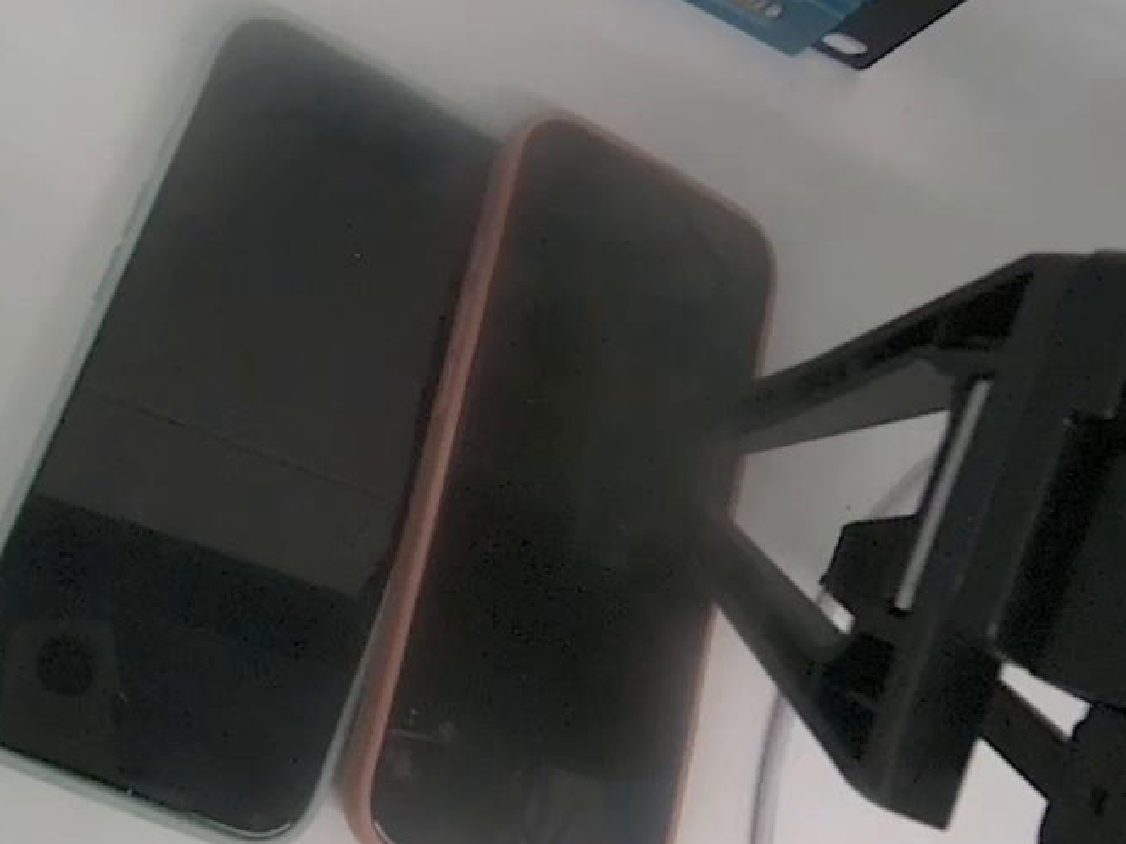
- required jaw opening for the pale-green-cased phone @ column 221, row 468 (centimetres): 6.8
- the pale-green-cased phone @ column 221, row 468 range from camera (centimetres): 21.9
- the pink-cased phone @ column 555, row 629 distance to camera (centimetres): 23.6
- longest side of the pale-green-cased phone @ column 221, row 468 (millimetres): 147
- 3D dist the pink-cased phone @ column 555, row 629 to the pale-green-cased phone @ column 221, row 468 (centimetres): 7.5
